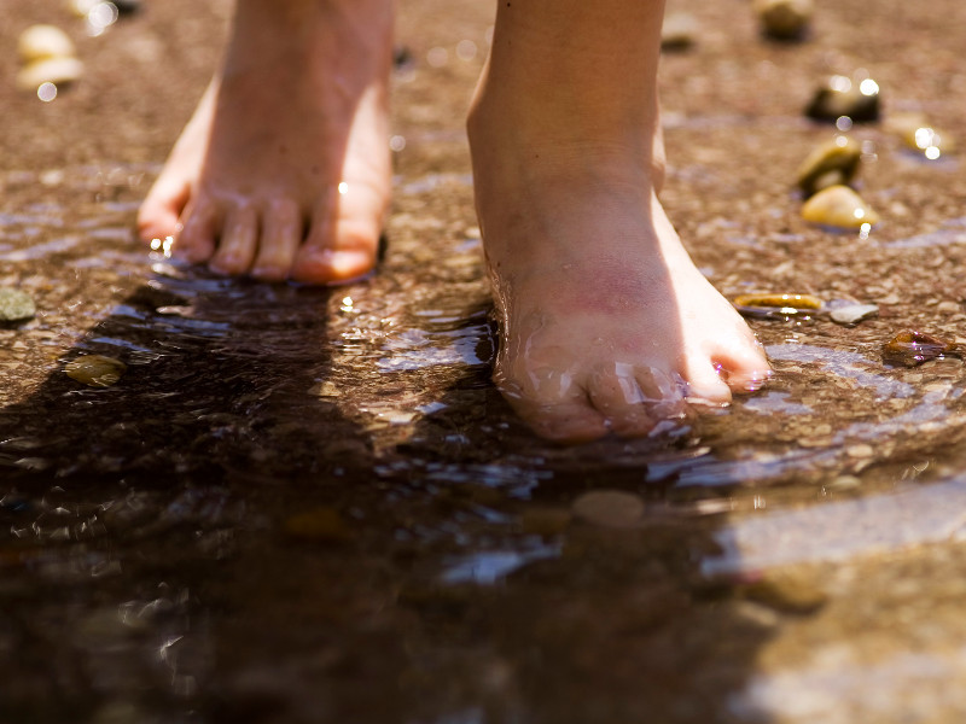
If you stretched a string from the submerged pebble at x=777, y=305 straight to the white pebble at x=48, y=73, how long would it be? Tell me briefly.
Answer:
Roughly 358 mm in a straight line.
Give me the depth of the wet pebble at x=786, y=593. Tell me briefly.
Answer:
Its depth is about 342 mm.
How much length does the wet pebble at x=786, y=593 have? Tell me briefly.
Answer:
Best guess, 18 mm.
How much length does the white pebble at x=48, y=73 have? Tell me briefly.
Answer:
28 mm or so.
